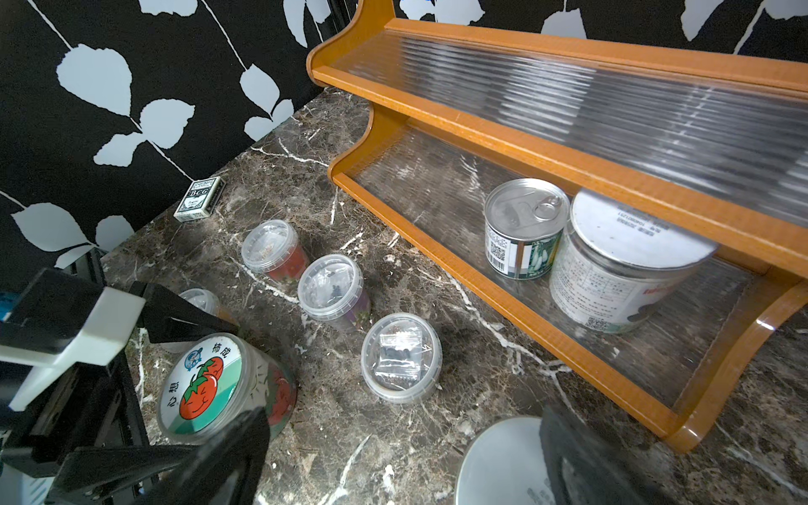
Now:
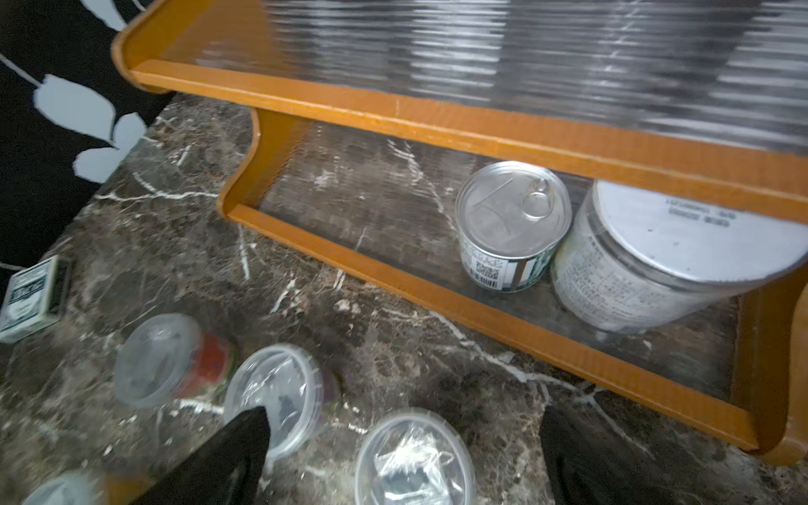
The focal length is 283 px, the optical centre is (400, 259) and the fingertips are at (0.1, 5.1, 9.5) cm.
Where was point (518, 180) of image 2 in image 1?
[538, 193]
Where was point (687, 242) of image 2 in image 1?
[619, 238]
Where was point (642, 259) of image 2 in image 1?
[587, 242]
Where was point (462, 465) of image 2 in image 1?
[434, 356]
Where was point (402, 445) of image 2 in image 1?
[401, 331]
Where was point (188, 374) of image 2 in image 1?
[281, 261]
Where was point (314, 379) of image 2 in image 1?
[358, 282]
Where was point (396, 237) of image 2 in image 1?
[444, 223]
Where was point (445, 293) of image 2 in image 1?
[465, 265]
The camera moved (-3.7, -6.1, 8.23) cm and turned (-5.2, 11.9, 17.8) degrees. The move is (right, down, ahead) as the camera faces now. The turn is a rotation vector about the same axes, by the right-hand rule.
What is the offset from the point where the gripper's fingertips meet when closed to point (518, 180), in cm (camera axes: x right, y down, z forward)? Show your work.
In image 1: (538, 193)
Lens distortion: small
Corrected for the turn = (538, 193) rotated by (5.2, -11.9, -17.8) degrees = (446, 142)
Disparity in x = 446 - 518 = -72 px
Pixels from centre = 446 - 400 = 46 px
Depth = (focal length * move right - pixels from centre * move ahead) / disparity = (283 * (-3.7) - 46 * 8.23) / (-72) = (-1047.1 - 378.58) / (-72) = -1425.68 / (-72) = 19.8 cm
Right of the camera ≈ 8.3 cm
Down from the camera ≈ -5.2 cm
Offset = (right, down, depth) - fingertips = (8.3, -5.2, 19.8) - (0.1, 5.1, 9.5) = (8.2, -10.3, 10.3) cm
Between the fingers? no
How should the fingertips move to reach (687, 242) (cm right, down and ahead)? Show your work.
In image 1: (619, 238)
Lens distortion: small
Corrected for the turn = (619, 238) rotated by (5.2, -11.9, -17.8) degrees = (523, 165)
Disparity in x = 523 - 687 = -164 px
Pixels from centre = 523 - 400 = 123 px
Depth = (focal length * move right - pixels from centre * move ahead) / disparity = (283 * (-3.7) - 123 * 8.23) / (-164) = (-1047.1 - 1012.29) / (-164) = -2059.39 / (-164) = 12.6 cm
Right of the camera = (x - centre x) * depth / focal length = (687 - 400) * 12.6 / 283 = 12.8 cm
Down from the camera = (y - centre y) * depth / focal length = (242 - 259) * 12.6 / 283 = -0.8 cm
Offset = (right, down, depth) - fingertips = (12.8, -0.8, 12.6) - (0.1, 5.1, 9.5) = (12.7, -5.9, 3.1) cm
Between the fingers? no
